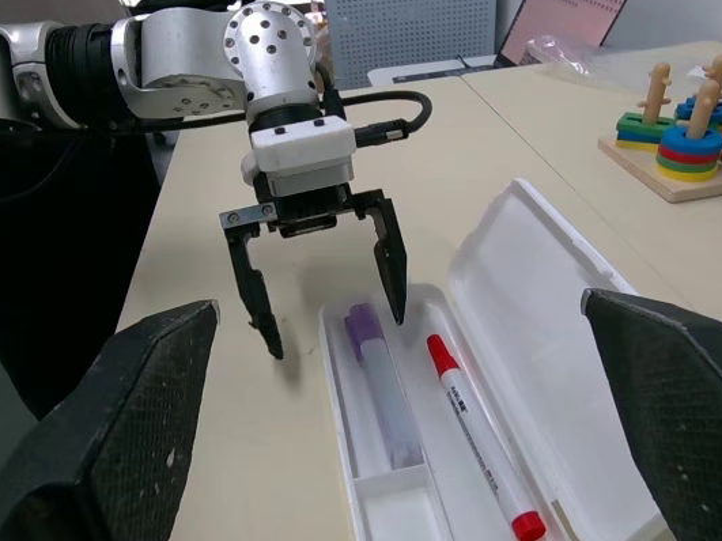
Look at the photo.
**Please tell me the depth of point [7, 33] as seen from the camera.
A. 56.1 centimeters
B. 30.5 centimeters**
B.

**Calculate the distance from point [526, 322] to point [719, 404].
A. 53.3 centimeters
B. 34.9 centimeters
C. 22.9 centimeters**
C.

**What depth would a depth sensor at the camera report for point [465, 87]?
A. 74.5 centimeters
B. 146.0 centimeters
C. 561.6 centimeters
D. 286.3 centimeters**
A.

**Distance from camera: which is greater, point [719, 404] or point [309, 117]?
A. point [309, 117]
B. point [719, 404]**
A.

**I'd like to know the distance between point [309, 117] and point [393, 443].
A. 8.8 centimeters
B. 18.7 centimeters**
B.

**Point [526, 322] or point [626, 87], farther from camera?
A. point [526, 322]
B. point [626, 87]**
B.

